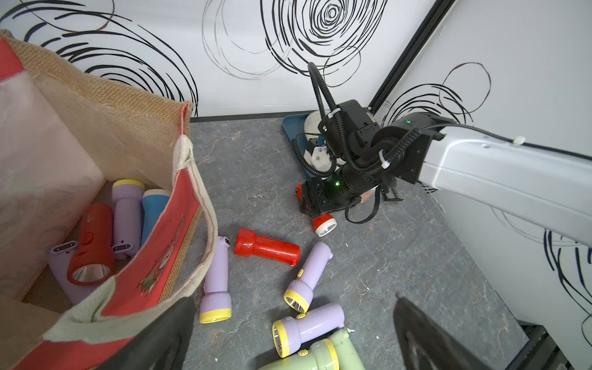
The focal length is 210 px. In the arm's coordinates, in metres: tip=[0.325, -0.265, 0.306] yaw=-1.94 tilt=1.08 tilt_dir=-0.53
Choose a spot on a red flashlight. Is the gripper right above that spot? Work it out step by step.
Red flashlight: at (251, 244)
Spot straight below the gripper: (240, 326)
Offset right in the image ≈ 0.000 m
Offset up in the image ≈ 0.114 m
Image right, in the arm's axes = (cos(yaw), sin(yaw)) = (cos(-1.94), sin(-1.94)) = (-0.361, -0.933)
Image up, in the arm's axes = (-sin(yaw), cos(yaw)) = (0.933, -0.361)
Move = offset right * image right + offset up * image up = 0.000 * (-0.361, -0.933) + 0.114 * (0.933, -0.361) = (0.106, -0.041) m
Goal = tip + move = (0.325, -0.265) + (0.106, -0.041) = (0.431, -0.306) m
Distance to move = sqrt(0.106^2 + (-0.041)^2) = 0.114 m
Lined up (within 0.02 m)? 0.114 >= 0.02, so no
